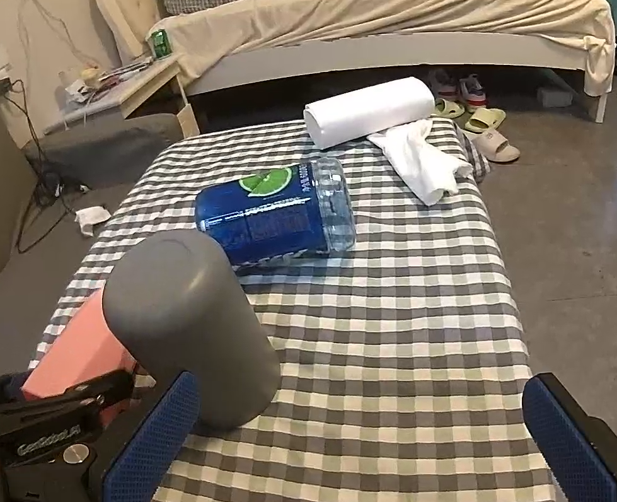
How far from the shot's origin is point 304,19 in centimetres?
131.8

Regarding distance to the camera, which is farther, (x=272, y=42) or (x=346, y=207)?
(x=272, y=42)

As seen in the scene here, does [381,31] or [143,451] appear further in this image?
[381,31]

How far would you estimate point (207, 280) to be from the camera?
0.537ft

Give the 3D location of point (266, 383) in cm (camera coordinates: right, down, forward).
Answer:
(-2.5, 7.5, 21.2)

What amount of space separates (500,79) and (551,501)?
77.16 inches

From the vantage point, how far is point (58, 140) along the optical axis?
93.6 centimetres

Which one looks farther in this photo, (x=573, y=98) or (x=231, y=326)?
(x=573, y=98)

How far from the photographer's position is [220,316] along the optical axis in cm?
16.9

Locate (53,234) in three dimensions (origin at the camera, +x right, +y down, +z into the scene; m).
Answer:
(-0.656, -0.044, 0.835)

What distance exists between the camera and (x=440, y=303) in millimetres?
244

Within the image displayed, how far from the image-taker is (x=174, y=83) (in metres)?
1.41

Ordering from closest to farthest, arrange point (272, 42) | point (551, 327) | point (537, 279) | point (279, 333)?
point (279, 333)
point (551, 327)
point (537, 279)
point (272, 42)

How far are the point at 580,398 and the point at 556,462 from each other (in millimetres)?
734

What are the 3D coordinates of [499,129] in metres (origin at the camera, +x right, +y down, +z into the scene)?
(0.754, -0.498, 1.375)

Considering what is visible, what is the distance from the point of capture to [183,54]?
1.41m

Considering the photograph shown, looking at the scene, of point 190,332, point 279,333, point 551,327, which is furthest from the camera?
point 551,327

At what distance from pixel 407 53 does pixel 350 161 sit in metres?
1.19

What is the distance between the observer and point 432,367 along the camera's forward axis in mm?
213

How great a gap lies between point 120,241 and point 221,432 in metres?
0.25

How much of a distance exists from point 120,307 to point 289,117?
1.63 m

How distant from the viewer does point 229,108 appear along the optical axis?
5.983 feet

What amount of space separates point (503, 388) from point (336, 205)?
157mm
